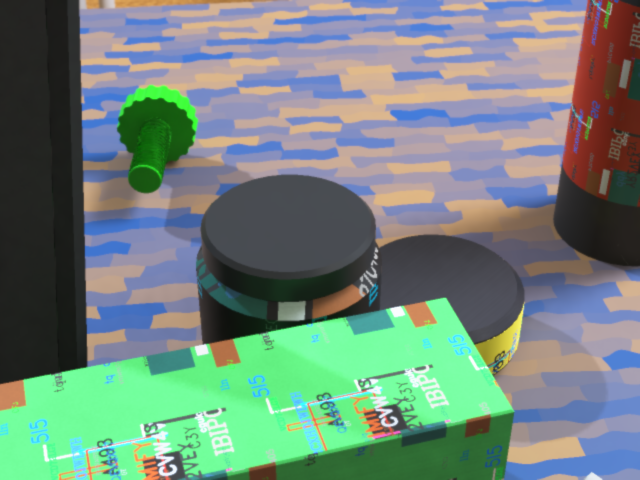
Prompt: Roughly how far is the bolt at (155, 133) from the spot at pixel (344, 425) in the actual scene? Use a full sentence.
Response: The actual distance between the bolt at (155, 133) and the spot at pixel (344, 425) is close to 32.5 centimeters.

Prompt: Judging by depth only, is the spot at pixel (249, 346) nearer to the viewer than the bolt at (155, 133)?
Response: Yep

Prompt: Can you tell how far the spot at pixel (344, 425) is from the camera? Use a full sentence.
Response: The spot at pixel (344, 425) is at a depth of 36.7 centimeters.

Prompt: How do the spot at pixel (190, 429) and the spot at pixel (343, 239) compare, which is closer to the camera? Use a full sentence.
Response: In the depth comparison of the spot at pixel (190, 429) and the spot at pixel (343, 239), the closer one is the spot at pixel (190, 429).

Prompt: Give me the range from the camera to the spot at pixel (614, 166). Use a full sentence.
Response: By my estimate, the spot at pixel (614, 166) is 56.8 centimeters from the camera.

